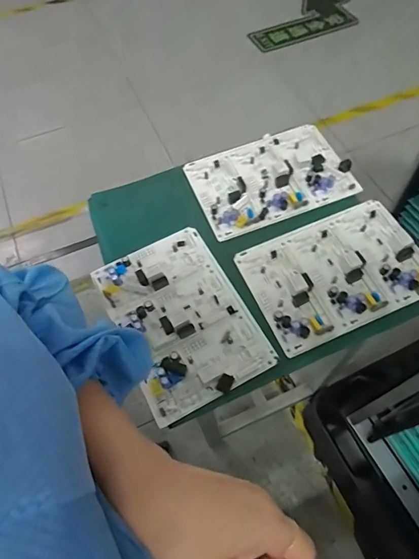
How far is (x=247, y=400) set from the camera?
0.91 metres

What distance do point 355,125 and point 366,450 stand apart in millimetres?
1106

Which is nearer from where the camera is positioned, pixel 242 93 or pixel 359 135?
pixel 359 135

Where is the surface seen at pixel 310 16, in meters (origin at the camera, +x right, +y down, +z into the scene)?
(0.417, -1.083, 1.635)

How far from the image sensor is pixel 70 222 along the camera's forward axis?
1.30 meters

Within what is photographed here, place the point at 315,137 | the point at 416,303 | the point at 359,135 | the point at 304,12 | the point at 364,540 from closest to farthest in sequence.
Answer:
the point at 416,303 < the point at 315,137 < the point at 364,540 < the point at 359,135 < the point at 304,12

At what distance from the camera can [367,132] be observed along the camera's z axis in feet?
4.54

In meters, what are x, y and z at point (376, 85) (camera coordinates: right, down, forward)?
(0.807, -0.940, 1.923)

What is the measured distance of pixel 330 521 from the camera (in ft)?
2.97

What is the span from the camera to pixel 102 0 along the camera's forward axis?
1831 mm

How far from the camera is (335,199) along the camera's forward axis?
567mm

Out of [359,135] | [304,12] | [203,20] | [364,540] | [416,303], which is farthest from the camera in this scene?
[203,20]

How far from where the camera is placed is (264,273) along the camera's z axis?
51.7 centimetres

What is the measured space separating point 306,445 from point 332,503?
13.1cm

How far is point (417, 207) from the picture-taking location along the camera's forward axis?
42.53 inches

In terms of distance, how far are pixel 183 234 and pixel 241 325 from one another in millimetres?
157

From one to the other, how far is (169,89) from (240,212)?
1.75m

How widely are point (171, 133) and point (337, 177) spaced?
5.914 ft

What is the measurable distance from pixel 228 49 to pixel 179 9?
0.29 meters

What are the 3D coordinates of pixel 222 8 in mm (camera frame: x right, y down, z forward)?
(63, -1272, 1863)

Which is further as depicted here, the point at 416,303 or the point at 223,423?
the point at 223,423

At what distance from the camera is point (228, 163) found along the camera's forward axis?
0.61 meters

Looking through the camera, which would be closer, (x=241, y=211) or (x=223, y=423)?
(x=241, y=211)
